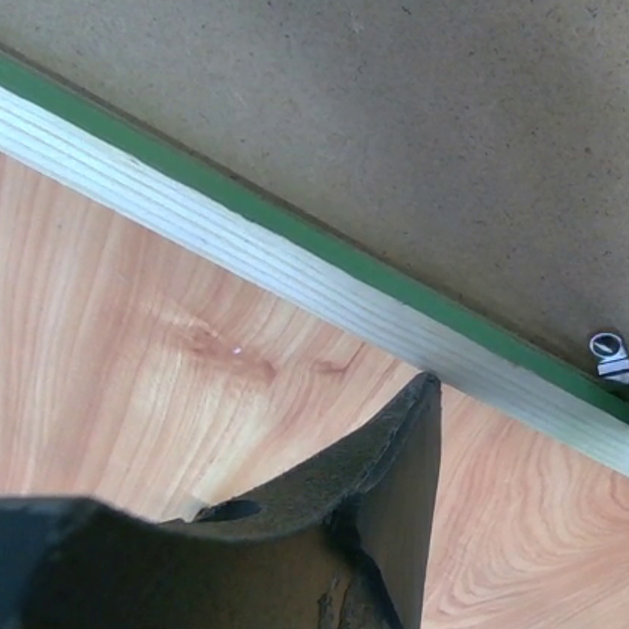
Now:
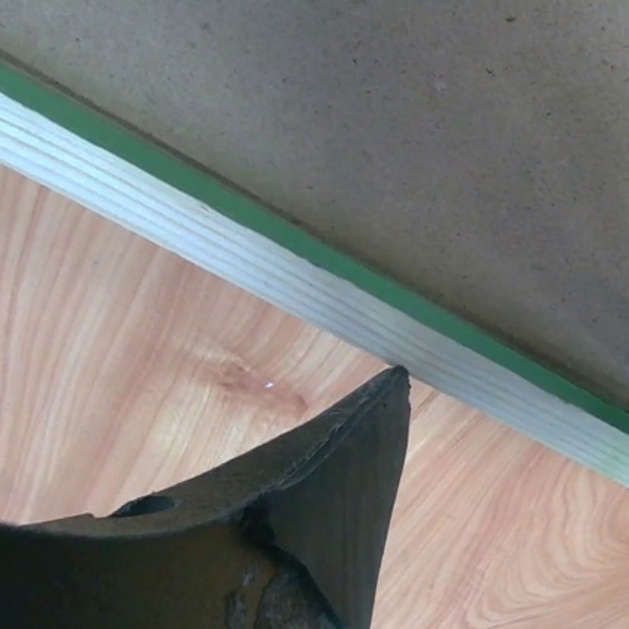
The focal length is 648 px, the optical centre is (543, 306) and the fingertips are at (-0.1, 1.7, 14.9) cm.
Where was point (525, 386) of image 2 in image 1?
[474, 349]
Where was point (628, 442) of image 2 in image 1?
[586, 410]
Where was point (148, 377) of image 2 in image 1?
[122, 342]
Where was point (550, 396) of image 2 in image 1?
[501, 359]
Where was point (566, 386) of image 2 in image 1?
[520, 349]
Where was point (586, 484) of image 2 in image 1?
[560, 458]
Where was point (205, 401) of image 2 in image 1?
[178, 366]
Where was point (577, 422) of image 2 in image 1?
[532, 388]
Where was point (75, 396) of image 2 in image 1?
[58, 361]
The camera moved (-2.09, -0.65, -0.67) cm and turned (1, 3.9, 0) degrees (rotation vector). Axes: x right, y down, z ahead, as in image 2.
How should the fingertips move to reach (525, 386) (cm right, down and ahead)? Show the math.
Match in image 1: (474, 349)
Lens distortion: small
With the camera's turn undone = (474, 349) rotated by (-1, -3.9, 0) degrees = (429, 361)
Disparity in x = 429 − 525 = -96 px
Pixels from centre = 429 − 543 = -114 px
Depth = (focal length × move right − pixels from centre × move ahead) / disparity = (648 × (-2.09) − (-114) × (-0.67)) / (-96) = (-1354.32 − 76.38) / (-96) = -1430.7 / (-96) = 14.9 cm
Right of the camera = (x − centre x) × depth / focal length = (525 − 543) × 14.9 / 648 = -0.4 cm
Down from the camera = (y − centre y) × depth / focal length = (386 − 306) × 14.9 / 648 = 1.8 cm
Offset = (right, down, depth) − fingertips = (-0.4, 1.8, 14.9) − (-0.1, 1.7, 14.9) = (-0.3, 0.1, 0.0) cm
Would the fingertips close on that exact spot? yes
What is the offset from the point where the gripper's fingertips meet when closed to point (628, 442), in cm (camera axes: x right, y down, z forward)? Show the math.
Match in image 1: (586, 410)
Lens distortion: small
With the camera's turn undone = (586, 410) rotated by (-1, -3.9, 0) degrees = (542, 421)
Disparity in x = 542 − 628 = -86 px
Pixels from centre = 542 − 543 = -1 px
Depth = (focal length × move right − pixels from centre × move ahead) / disparity = (648 × (-2.09) − (-1) × (-0.67)) / (-86) = (-1354.32 − 0.67) / (-86) = -1354.99 / (-86) = 15.8 cm
Right of the camera = (x − centre x) × depth / focal length = (628 − 543) × 15.8 / 648 = 2.1 cm
Down from the camera = (y − centre y) × depth / focal length = (442 − 306) × 15.8 / 648 = 3.3 cm
Offset = (right, down, depth) − fingertips = (2.1, 3.3, 15.8) − (-0.1, 1.7, 14.9) = (2.2, 1.6, 0.9) cm
Would the fingertips close on that exact spot? maybe
